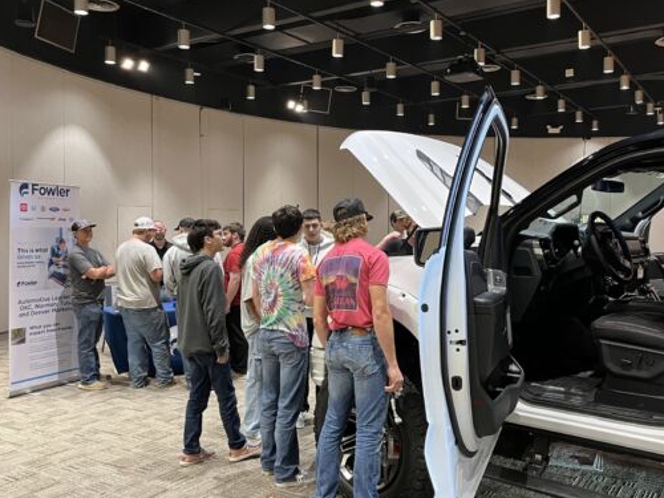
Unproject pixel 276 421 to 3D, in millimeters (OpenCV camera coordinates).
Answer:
(-285, 900, 3329)

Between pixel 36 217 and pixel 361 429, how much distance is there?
4055mm

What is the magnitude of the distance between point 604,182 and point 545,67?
6.59 meters

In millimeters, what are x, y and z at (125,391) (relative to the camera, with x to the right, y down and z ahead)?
(-1772, 1224, 5579)

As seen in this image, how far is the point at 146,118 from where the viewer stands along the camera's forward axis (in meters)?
9.89

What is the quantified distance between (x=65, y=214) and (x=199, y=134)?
4982 mm

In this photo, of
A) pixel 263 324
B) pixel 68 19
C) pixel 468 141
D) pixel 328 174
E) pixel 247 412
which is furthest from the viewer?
pixel 328 174

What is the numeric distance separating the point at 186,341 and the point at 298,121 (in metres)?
9.00

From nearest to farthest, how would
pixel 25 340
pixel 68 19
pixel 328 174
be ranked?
1. pixel 25 340
2. pixel 68 19
3. pixel 328 174

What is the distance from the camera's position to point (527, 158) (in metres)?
13.3

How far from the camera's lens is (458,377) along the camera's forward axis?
2186 mm

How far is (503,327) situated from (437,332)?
42cm

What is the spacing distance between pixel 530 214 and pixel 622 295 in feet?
3.94

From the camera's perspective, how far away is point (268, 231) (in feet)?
12.8

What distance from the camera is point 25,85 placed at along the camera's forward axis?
846 centimetres

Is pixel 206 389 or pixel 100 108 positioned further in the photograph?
pixel 100 108

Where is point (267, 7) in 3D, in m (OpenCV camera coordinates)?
(-0.69, -2.62, 6.95)

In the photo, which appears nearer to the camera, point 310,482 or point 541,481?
point 541,481

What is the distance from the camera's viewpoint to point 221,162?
10.9m

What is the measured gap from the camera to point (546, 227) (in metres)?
3.29

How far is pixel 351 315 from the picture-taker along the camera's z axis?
2733 millimetres

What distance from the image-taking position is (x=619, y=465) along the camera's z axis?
3.48 m

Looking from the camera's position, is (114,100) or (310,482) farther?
(114,100)
